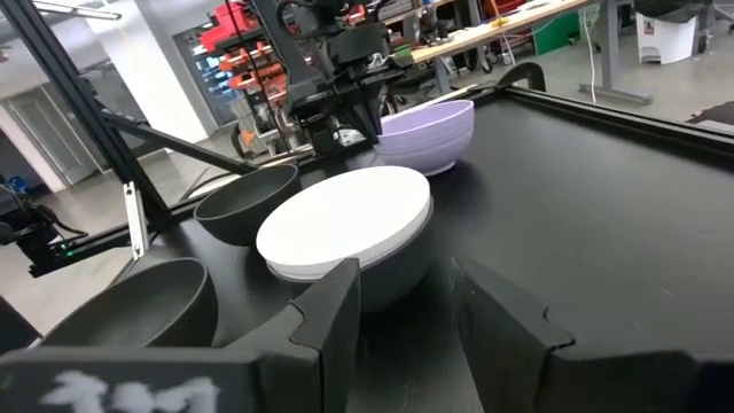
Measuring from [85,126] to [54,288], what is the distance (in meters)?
3.28

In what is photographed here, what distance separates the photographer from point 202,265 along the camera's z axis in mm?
345

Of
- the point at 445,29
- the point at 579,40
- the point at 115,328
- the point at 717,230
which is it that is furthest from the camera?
the point at 579,40

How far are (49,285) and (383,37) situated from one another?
3931mm

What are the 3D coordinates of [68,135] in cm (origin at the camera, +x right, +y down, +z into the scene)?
(-416.6, -101.3, 503.6)

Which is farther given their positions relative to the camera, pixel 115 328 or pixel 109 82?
pixel 109 82

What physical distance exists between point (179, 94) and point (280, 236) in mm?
5598

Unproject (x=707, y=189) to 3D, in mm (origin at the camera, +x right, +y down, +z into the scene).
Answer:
(283, -17, 308)

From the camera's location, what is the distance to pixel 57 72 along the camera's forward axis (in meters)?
0.62

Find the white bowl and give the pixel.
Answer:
(343, 230)

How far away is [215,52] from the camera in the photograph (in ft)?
8.04

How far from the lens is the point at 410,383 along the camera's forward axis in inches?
9.98

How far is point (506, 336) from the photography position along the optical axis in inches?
2.78

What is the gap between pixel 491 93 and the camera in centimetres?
73.7

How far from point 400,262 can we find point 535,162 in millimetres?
278

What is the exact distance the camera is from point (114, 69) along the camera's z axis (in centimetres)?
485.7

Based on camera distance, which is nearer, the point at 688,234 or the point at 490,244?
the point at 688,234

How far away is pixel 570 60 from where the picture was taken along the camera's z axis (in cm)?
375.4
